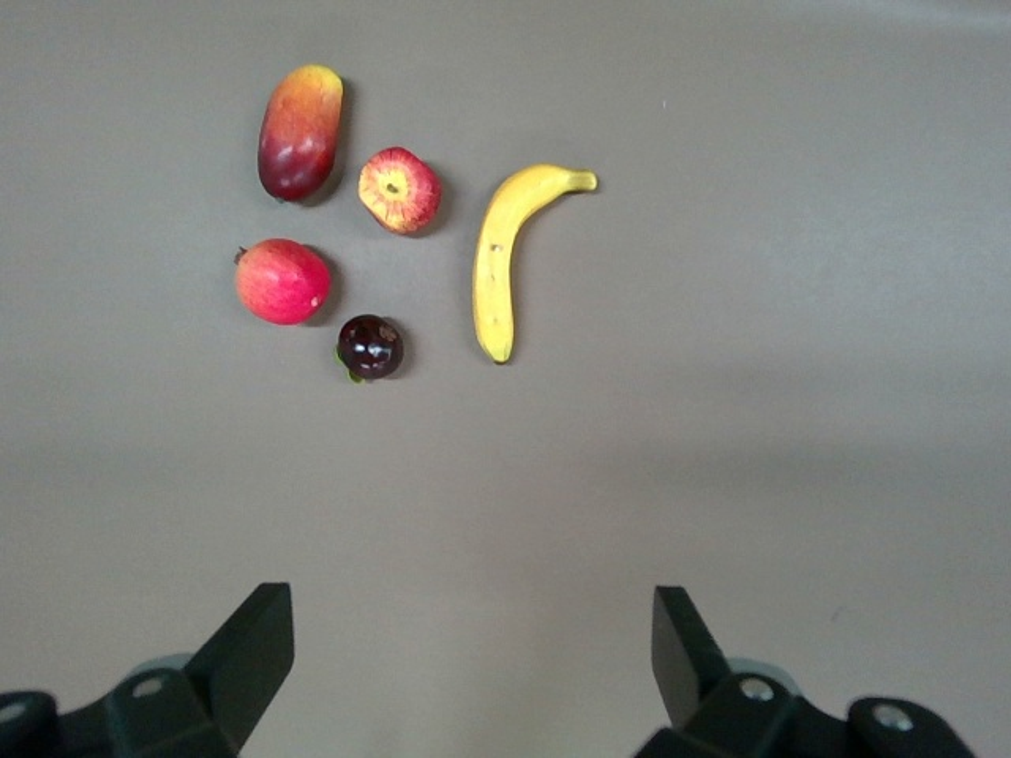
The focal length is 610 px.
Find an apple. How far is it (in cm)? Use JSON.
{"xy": [398, 191], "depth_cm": 51.8}
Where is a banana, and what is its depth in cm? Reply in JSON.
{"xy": [501, 251], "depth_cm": 54.6}
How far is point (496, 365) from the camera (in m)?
0.599
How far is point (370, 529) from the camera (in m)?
0.627
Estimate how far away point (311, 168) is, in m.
0.537
